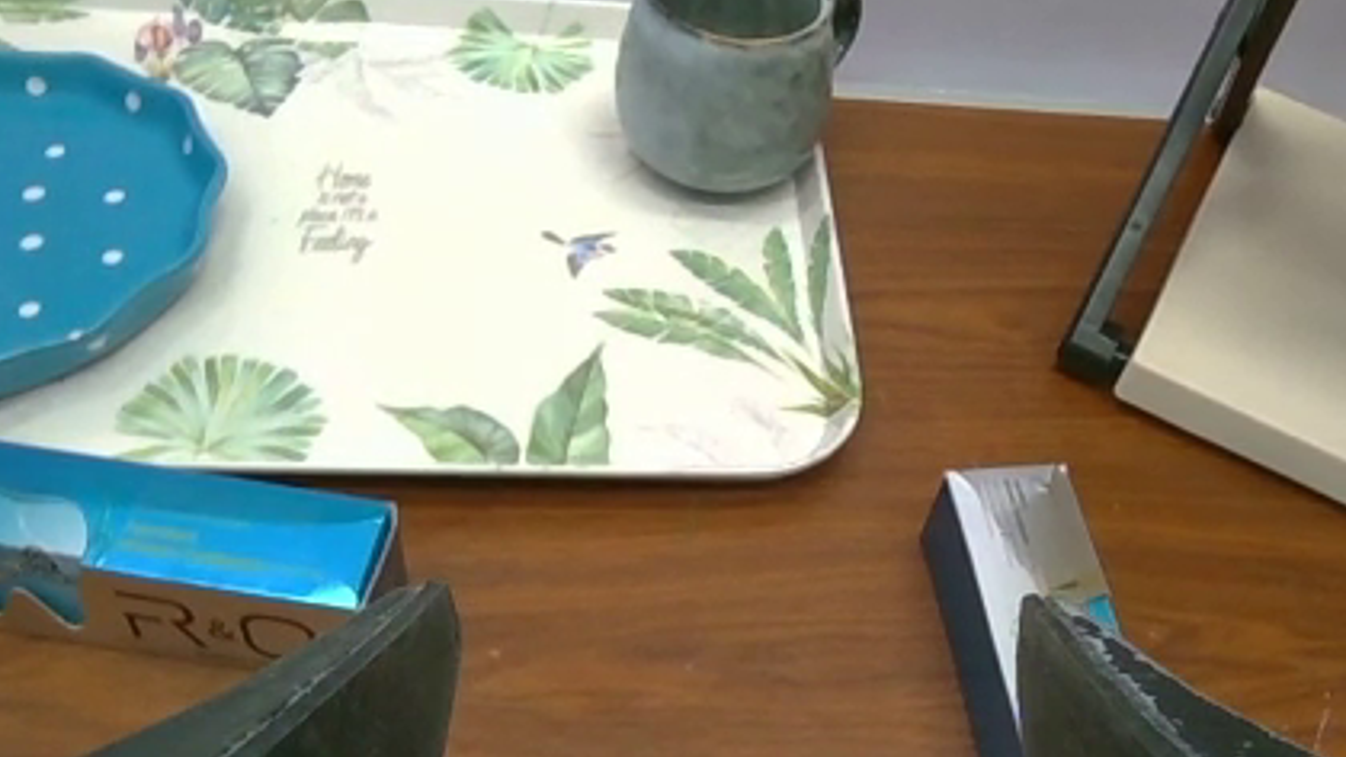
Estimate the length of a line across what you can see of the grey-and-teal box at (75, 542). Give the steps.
True size ≈ 6.0 cm
Opposite edges: (61, 639), (89, 455)
Size in the image = √((89 − 61)² + (639 − 455)²) = 186 px
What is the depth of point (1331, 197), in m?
0.609
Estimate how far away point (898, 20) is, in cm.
65.9
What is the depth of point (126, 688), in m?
0.391
